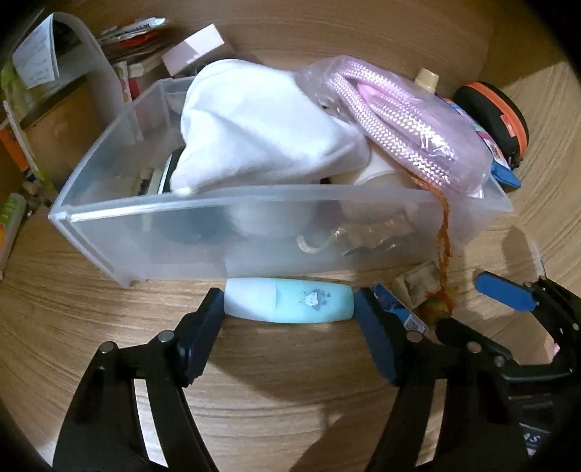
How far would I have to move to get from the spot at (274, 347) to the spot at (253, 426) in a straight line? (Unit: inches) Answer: approx. 1.9in
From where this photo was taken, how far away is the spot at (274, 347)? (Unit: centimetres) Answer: approx. 11.0cm
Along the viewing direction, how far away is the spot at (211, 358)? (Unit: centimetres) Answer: approx. 10.2cm
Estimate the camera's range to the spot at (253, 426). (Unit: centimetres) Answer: approx. 8.3cm
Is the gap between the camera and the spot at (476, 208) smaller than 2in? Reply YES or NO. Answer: NO
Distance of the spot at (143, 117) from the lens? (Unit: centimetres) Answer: approx. 12.3cm
